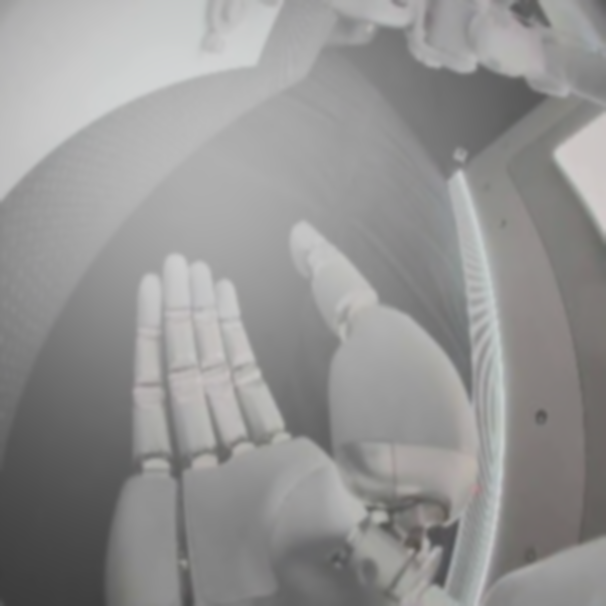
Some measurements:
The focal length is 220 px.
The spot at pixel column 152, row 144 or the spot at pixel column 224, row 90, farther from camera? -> The spot at pixel column 224, row 90 is further.
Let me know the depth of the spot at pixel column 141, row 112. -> About 14.5 centimetres from the camera.
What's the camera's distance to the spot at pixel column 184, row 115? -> 21.6 centimetres from the camera.
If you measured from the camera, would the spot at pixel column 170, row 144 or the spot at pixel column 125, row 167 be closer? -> The spot at pixel column 125, row 167.
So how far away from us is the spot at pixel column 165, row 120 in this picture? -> About 18.8 centimetres from the camera.
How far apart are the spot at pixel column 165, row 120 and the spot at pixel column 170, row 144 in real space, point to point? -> It comes to 4.1 centimetres.
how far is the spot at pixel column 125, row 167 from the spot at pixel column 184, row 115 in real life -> Around 9.9 centimetres.
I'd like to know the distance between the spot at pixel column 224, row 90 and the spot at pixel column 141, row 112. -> Estimated: 16.9 centimetres.
